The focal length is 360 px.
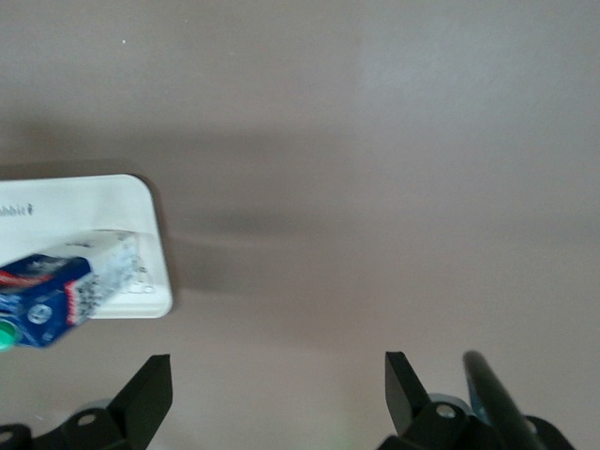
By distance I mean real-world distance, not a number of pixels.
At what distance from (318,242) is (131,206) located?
261mm

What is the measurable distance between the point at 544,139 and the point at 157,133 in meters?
0.474

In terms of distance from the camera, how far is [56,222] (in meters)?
0.516

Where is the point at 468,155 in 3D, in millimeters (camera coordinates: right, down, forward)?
(201, -87, 438)

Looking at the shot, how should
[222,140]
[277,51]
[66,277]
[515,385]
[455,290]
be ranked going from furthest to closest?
[515,385] > [455,290] > [222,140] > [277,51] > [66,277]

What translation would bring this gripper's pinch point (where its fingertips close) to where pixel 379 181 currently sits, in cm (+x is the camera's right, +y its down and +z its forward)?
(10.8, -11.7, 29.6)

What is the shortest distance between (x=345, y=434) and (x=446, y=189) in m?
0.436

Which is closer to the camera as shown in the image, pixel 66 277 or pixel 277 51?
pixel 66 277

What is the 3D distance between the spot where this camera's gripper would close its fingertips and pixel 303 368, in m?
0.435

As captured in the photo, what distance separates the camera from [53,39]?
0.444 metres

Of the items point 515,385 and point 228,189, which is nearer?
point 228,189

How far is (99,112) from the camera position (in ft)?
1.531

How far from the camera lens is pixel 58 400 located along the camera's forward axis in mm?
646

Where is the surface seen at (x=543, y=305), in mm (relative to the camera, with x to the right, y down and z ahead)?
(329, 107, 491)

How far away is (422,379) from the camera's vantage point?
551mm

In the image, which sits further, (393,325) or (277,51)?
(393,325)

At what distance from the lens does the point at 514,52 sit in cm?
39.8

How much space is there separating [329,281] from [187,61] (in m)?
0.338

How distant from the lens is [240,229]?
500 mm

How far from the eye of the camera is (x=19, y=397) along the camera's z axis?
0.652 metres

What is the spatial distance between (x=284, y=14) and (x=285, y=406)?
0.570 metres

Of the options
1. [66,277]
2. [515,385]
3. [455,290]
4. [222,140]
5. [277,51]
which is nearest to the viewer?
[66,277]

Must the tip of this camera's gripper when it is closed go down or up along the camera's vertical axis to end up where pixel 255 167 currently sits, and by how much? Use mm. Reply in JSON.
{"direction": "up", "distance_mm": 136}

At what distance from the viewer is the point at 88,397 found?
2.087 feet

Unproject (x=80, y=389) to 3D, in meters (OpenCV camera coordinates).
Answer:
(-0.391, 0.287, 0.632)

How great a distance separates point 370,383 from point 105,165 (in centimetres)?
50.3

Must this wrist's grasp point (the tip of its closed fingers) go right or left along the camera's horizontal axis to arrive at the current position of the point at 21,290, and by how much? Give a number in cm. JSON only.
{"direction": "left", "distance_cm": 25.5}
